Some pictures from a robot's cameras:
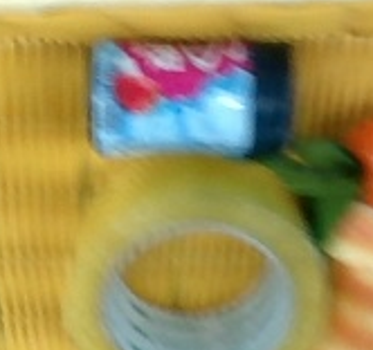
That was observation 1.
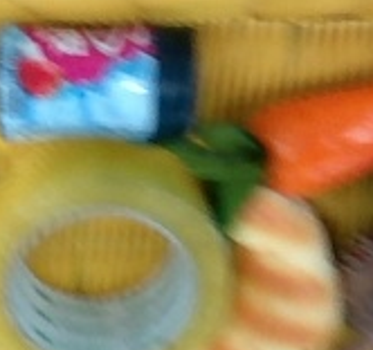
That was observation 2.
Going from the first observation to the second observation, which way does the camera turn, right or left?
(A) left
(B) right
(B) right
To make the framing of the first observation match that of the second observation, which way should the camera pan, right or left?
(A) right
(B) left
(A) right
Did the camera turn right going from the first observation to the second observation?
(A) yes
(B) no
(A) yes
